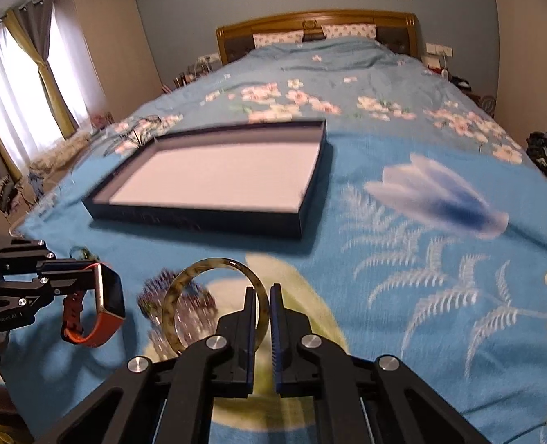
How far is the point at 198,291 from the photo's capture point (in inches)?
6.90

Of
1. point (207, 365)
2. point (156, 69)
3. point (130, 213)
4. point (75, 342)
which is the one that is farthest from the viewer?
point (156, 69)

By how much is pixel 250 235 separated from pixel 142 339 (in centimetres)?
12.2

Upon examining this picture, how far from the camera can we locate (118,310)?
0.139 meters

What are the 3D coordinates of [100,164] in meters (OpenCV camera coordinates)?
(-0.372, -0.131, 0.442)

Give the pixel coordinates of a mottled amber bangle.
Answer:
(183, 281)

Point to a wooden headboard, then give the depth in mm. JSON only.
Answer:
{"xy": [317, 23], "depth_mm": 1583}

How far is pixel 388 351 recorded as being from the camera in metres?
0.120

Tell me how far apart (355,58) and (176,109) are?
3.804 ft

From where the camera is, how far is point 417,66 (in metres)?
1.118

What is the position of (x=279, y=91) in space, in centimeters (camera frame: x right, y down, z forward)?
(2.5, -44.2, 76.9)

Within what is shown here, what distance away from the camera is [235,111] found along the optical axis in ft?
2.002

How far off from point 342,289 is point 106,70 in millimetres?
2809

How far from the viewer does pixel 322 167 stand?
0.271m

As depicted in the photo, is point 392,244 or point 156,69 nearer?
point 392,244

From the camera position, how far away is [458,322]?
0.119 meters

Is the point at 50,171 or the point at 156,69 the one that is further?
the point at 156,69

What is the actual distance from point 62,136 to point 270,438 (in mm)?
2864

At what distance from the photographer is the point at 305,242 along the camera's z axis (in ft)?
0.643

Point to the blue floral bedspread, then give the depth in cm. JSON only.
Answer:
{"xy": [423, 236], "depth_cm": 17.9}
